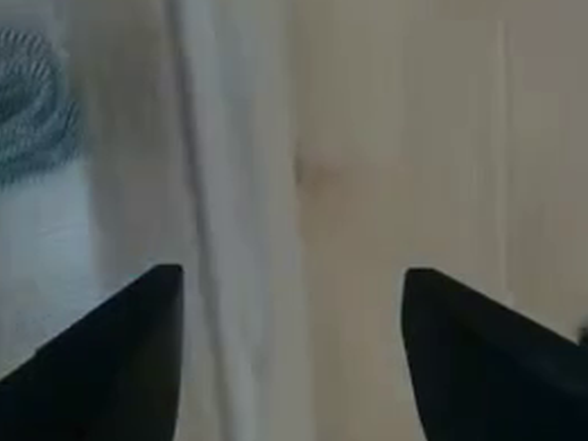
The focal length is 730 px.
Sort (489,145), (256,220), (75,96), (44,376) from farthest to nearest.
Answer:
(489,145) → (256,220) → (75,96) → (44,376)

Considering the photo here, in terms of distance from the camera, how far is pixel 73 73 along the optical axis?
0.780 ft

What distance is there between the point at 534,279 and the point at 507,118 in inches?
2.99

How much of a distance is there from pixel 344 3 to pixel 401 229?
9.4 centimetres

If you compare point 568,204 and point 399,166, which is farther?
point 568,204

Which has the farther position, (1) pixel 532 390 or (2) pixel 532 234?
(2) pixel 532 234

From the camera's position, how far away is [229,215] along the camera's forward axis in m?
0.272

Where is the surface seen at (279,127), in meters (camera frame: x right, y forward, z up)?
(-0.006, 0.272, 0.035)

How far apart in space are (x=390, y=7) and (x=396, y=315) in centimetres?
12.5

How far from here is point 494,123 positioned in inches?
12.21

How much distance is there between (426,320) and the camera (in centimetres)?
9.7

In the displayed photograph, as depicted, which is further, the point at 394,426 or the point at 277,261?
the point at 394,426

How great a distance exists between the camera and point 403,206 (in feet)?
0.990

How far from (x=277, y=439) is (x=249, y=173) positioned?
112mm

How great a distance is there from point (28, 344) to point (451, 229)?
0.175m

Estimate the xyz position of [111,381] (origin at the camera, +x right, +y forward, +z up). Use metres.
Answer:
(-0.018, 0.070, -0.015)

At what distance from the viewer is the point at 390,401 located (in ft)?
1.056

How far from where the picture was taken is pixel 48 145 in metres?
0.239

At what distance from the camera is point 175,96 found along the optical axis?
25.3 centimetres

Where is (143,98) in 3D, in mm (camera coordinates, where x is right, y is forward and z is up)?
(-52, 249, 42)

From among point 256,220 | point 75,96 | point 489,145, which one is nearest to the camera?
point 75,96

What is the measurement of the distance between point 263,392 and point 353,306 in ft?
0.164

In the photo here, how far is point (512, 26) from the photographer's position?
0.992 ft
